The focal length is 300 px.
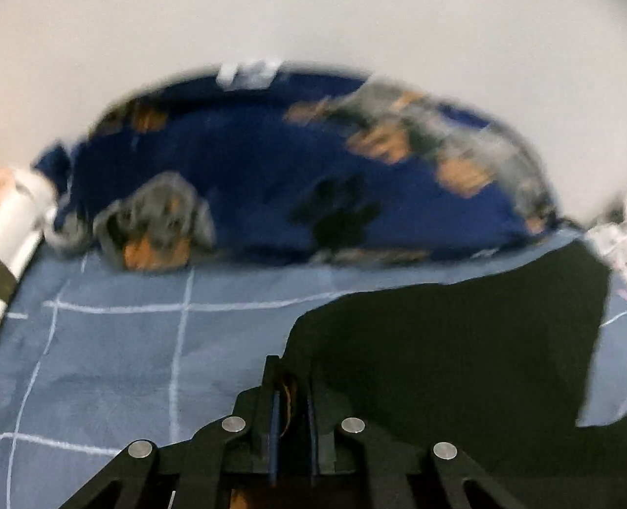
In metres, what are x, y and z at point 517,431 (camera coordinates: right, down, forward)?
(0.144, 0.115, 0.145)

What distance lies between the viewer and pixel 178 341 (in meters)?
0.201

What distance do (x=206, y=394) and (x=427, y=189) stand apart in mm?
277

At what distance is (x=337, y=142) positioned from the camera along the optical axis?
0.906 ft

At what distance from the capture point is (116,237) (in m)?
0.243

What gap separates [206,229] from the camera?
0.824 feet

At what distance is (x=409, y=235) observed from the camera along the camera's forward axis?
0.302 metres

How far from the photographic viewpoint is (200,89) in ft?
0.982

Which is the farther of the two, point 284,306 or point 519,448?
point 284,306

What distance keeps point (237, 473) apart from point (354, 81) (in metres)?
0.425

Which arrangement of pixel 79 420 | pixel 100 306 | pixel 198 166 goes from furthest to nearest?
pixel 198 166 > pixel 100 306 > pixel 79 420

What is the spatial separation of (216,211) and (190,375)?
138 mm

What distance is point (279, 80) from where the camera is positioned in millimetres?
329

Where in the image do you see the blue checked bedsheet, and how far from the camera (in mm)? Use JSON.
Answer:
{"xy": [104, 348], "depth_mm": 179}

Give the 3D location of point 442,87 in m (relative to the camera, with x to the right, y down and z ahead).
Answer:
(0.216, -0.280, 0.411)

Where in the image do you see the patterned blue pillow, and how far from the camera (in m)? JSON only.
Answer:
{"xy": [270, 172], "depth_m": 0.259}

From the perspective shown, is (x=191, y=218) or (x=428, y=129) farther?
(x=428, y=129)

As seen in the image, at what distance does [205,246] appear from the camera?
0.852 feet

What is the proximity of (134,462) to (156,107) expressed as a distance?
36.8 centimetres
